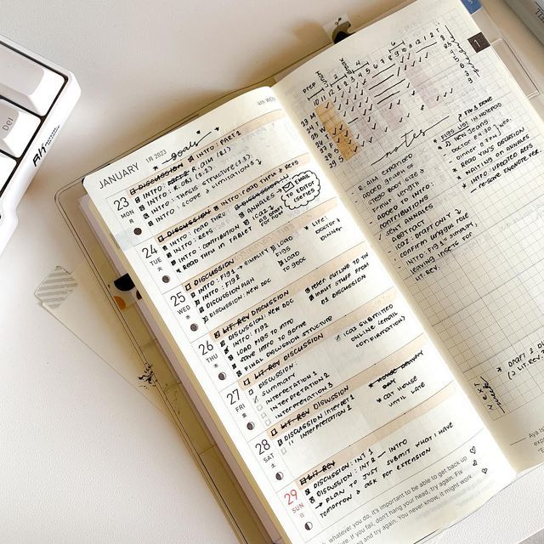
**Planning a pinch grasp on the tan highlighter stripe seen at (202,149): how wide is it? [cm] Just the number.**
0.5

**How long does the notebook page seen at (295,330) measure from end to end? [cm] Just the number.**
19.6

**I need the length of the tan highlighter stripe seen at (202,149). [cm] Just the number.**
7.4

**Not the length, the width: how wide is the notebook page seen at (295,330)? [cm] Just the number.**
9.0

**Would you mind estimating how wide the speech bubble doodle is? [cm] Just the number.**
1.8

